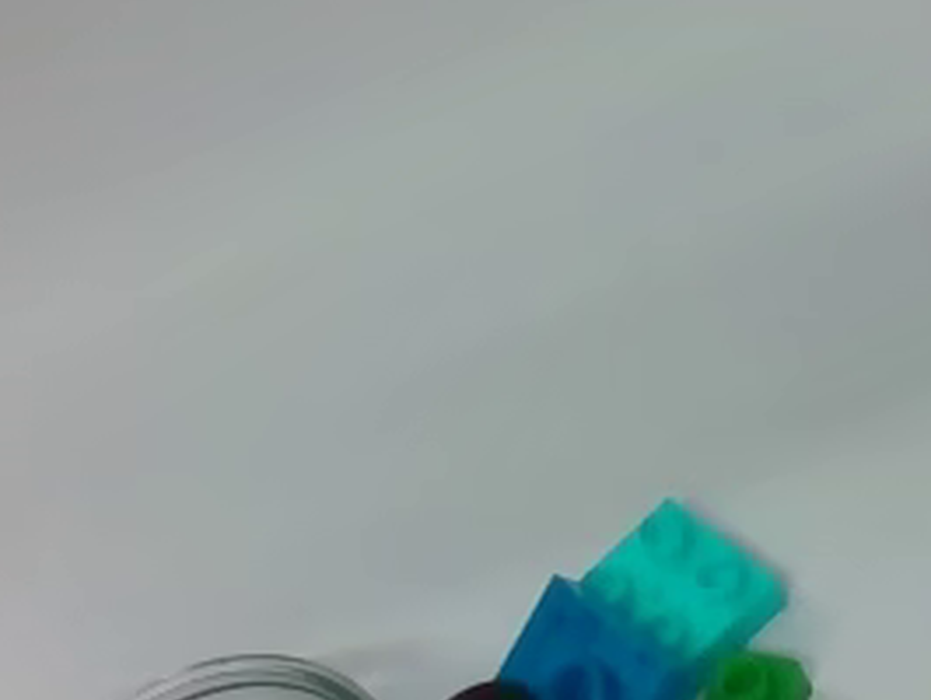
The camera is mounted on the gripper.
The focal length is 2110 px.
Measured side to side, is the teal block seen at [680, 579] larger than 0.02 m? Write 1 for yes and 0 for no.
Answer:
1
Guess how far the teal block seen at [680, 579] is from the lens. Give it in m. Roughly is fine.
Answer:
0.40 m
